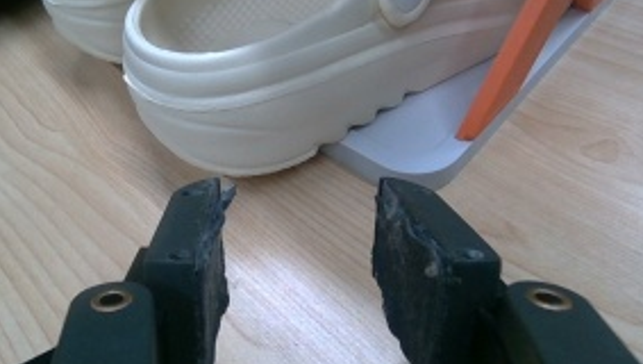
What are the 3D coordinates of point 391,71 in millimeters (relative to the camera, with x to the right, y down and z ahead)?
(27, -43, 197)

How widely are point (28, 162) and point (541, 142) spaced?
232 mm

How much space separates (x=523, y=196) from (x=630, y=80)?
0.089 metres

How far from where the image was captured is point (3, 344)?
0.165m

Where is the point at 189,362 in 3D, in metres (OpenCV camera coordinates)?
(-0.021, 0.029, 0.075)

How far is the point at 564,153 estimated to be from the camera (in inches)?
8.42

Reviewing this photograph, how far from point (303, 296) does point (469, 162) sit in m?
0.091

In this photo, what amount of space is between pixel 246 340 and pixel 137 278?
9.5cm

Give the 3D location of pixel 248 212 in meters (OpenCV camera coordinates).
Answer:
(-0.030, 0.013, 0.199)

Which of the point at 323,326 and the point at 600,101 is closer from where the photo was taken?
the point at 323,326

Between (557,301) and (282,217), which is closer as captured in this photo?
(557,301)

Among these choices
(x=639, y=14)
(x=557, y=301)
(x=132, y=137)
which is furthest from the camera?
(x=639, y=14)

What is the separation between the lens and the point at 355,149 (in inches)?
7.99

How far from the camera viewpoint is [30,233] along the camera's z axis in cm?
19.6

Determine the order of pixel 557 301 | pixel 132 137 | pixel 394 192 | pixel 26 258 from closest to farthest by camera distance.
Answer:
pixel 557 301 < pixel 394 192 < pixel 26 258 < pixel 132 137

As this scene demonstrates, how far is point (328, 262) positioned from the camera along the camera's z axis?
0.603 feet

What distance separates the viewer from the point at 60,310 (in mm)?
173

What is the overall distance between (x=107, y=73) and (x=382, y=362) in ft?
0.684

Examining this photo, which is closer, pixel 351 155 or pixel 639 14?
pixel 351 155

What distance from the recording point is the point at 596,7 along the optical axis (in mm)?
258

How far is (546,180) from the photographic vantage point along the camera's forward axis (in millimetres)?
205

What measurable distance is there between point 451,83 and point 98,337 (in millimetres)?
197

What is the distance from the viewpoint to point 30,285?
0.591 feet
